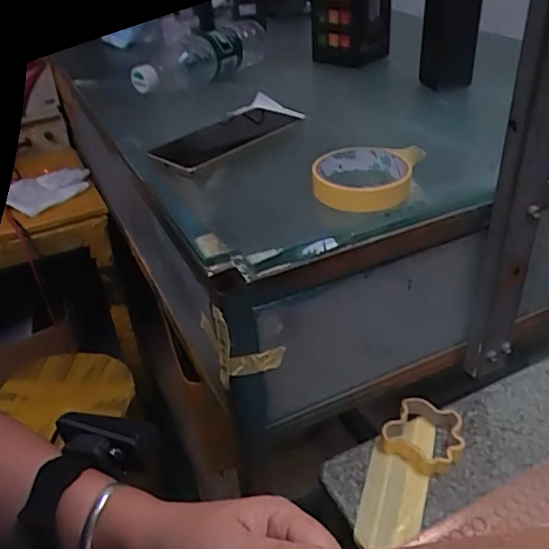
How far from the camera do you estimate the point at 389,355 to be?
54.5 cm

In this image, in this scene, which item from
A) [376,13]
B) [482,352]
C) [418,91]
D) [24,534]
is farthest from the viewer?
[376,13]

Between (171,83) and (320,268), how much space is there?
1.548ft

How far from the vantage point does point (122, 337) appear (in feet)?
3.383

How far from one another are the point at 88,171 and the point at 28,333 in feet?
1.079

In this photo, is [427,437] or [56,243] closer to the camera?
[427,437]

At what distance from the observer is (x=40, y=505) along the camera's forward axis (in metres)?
0.352

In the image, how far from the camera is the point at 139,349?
1.049 m

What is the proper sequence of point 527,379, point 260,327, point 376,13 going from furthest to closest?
1. point 376,13
2. point 527,379
3. point 260,327

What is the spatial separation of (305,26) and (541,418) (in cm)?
85.3

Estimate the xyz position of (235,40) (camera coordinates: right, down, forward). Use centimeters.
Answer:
(-5.4, -32.5, 79.6)

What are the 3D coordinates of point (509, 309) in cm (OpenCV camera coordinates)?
(22.3, 3.3, 54.6)

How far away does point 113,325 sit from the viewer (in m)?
1.018

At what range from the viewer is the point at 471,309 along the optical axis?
22.06 inches

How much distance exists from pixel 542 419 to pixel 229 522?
1.330 ft

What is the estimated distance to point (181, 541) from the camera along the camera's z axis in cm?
31.5

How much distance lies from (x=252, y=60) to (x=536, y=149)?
18.03 inches

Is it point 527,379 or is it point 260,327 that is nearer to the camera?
point 260,327

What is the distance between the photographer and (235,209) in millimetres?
765

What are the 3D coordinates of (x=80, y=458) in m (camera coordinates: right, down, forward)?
(-0.128, 0.122, 0.380)

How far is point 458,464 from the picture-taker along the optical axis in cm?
55.1

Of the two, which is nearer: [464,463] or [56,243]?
[464,463]

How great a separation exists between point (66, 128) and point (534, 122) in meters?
0.873
